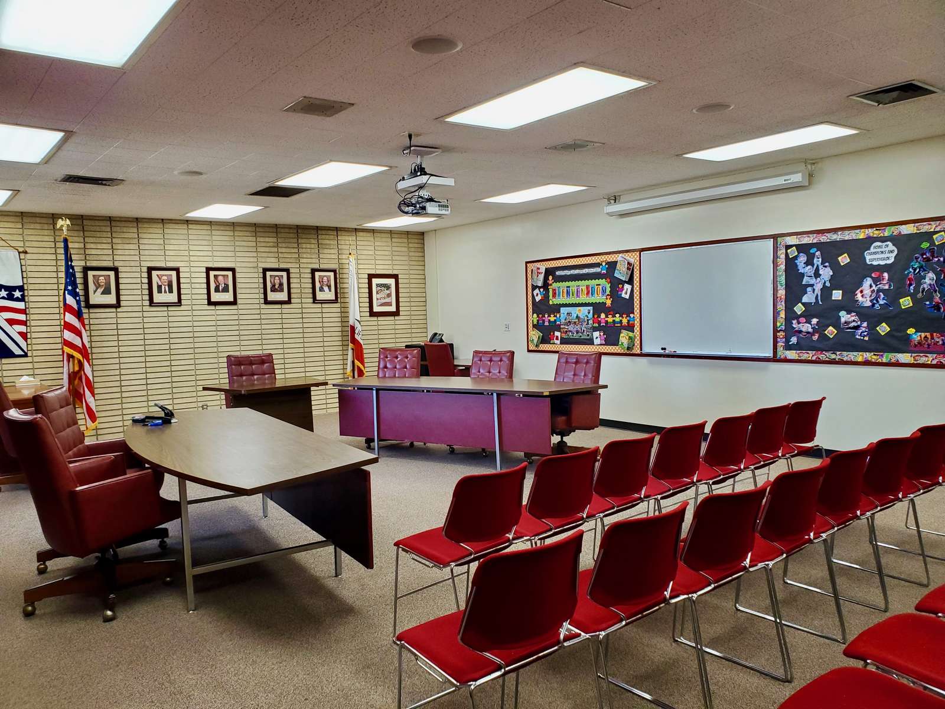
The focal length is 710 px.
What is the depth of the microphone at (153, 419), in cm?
502.7
